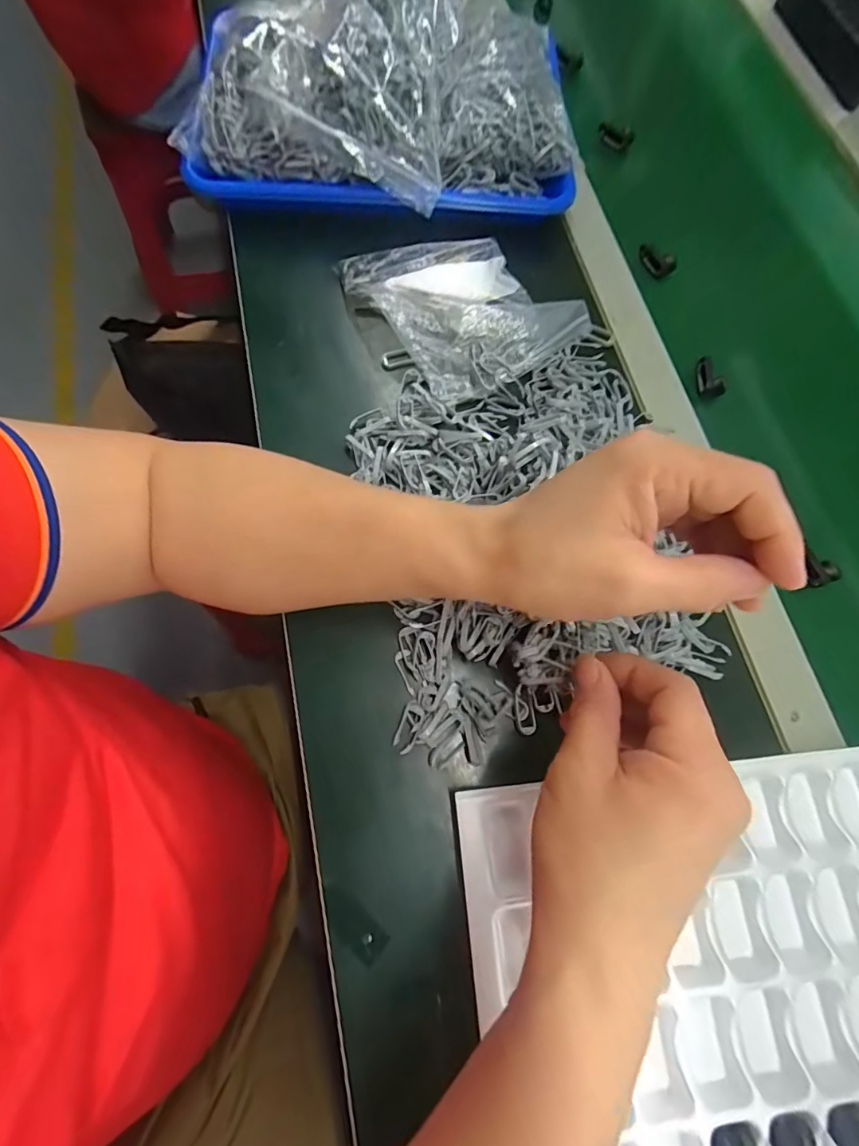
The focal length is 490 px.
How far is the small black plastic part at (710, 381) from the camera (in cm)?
40.7
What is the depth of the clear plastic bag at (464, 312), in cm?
39.5
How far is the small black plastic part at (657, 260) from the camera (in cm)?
44.2
